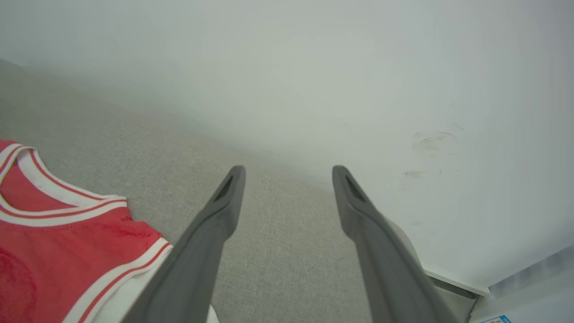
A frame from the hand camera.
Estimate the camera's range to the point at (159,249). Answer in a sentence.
That's 223 millimeters.
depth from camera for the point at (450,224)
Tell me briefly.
About 614 millimeters from the camera.
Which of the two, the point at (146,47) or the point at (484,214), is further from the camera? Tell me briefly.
The point at (484,214).
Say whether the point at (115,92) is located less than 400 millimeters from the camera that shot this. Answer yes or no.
no
